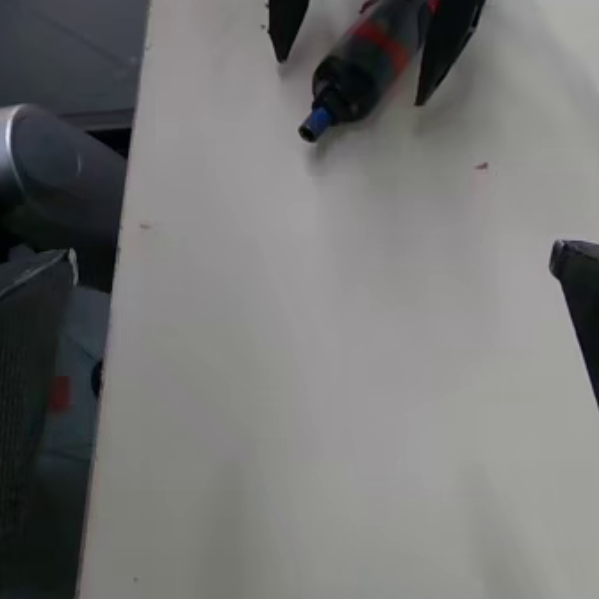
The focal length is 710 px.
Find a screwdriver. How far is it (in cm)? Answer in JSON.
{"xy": [368, 61], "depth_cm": 30.3}
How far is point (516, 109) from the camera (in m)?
0.33
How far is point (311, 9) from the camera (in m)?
0.37
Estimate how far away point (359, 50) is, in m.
0.30
